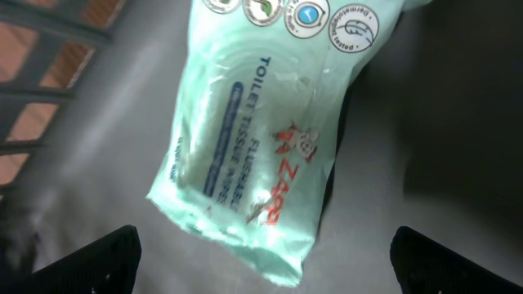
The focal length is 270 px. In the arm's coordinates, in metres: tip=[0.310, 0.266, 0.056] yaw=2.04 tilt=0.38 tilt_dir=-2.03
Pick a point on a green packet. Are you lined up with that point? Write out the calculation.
Green packet: at (280, 52)
Going straight down, the gripper lands at: (266, 230)
Error right in the image ≈ 0.005 m
Error up in the image ≈ 0.065 m
Image right, in the arm's axes = (cos(yaw), sin(yaw)) = (cos(2.04), sin(2.04)) = (-0.452, 0.892)
Image up, in the arm's axes = (-sin(yaw), cos(yaw)) = (-0.892, -0.452)
Move = error right × image right + error up × image up = 0.005 × (-0.452, 0.892) + 0.065 × (-0.892, -0.452) = (-0.060, -0.025) m
Goal = tip + move = (0.310, 0.266) + (-0.060, -0.025) = (0.250, 0.241) m
Distance to move = √((-0.060)² + (-0.025)²) = 0.065 m
Lined up (within 0.02 m)? 0.065 ≥ 0.02, so no
